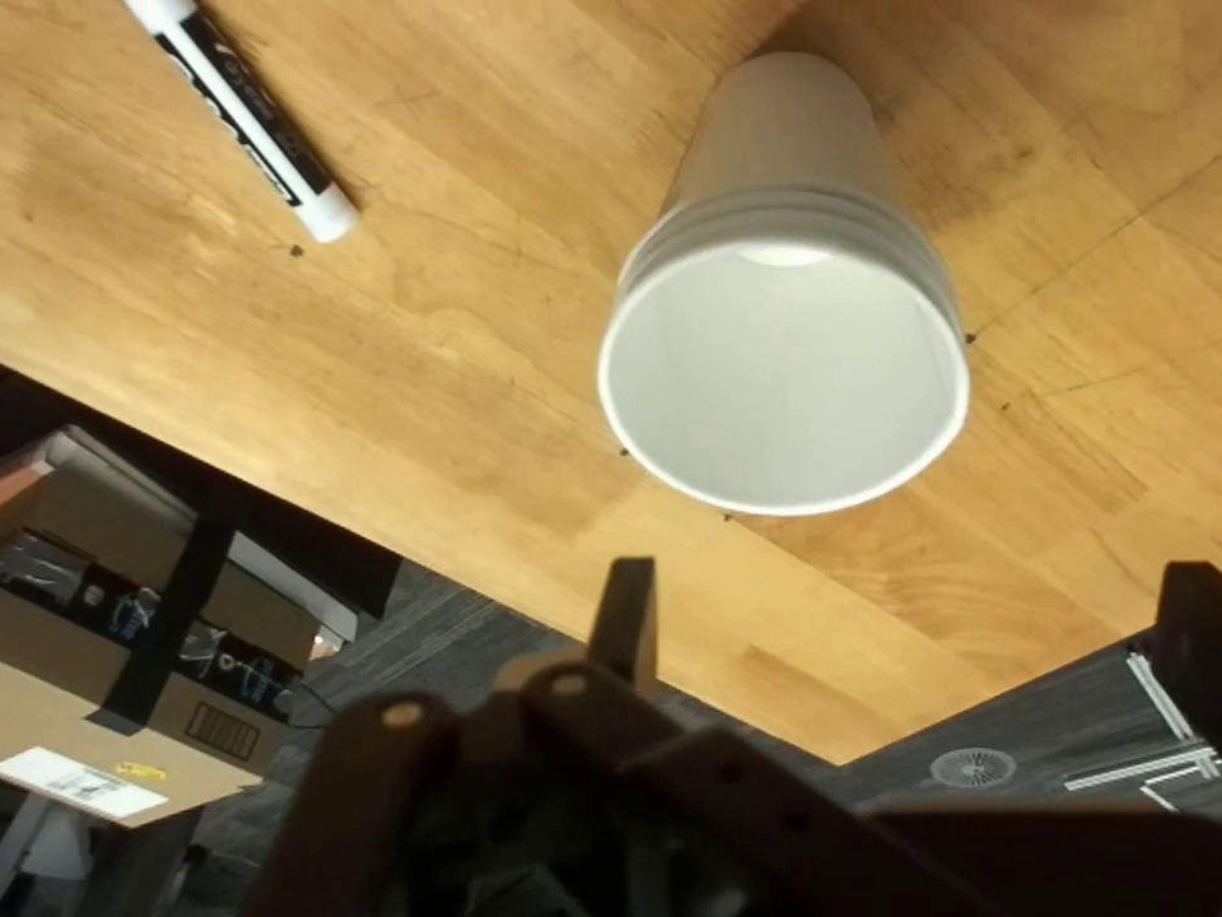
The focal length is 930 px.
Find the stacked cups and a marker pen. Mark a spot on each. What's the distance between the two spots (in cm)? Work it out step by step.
Stacked cups: at (787, 381), depth ≈ 25.5 cm
Marker pen: at (247, 121), depth ≈ 31.0 cm
Gap across the image ≈ 19.8 cm
Depth gap = 31.0 − 25.5 = 5.5 cm
Total distance = √(gap across the image² + depth gap²) = √(19.8² + 5.5²) = 20.5 cm
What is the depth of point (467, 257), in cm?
36.5
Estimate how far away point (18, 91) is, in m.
0.324
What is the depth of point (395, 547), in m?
0.497
